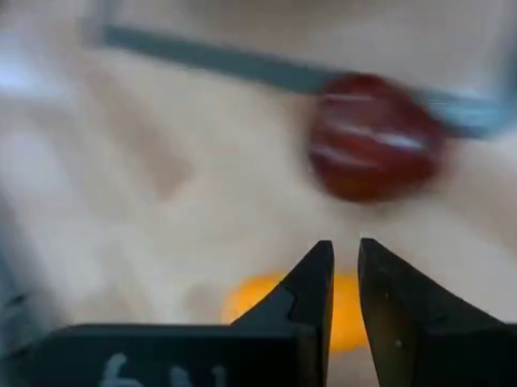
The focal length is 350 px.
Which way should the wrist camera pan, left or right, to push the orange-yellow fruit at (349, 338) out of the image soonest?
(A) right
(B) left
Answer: B
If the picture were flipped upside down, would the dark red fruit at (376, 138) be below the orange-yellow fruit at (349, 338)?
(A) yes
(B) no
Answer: A
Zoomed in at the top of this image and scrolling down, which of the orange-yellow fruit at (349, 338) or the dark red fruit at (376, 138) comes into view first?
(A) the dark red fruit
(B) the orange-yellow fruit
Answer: A
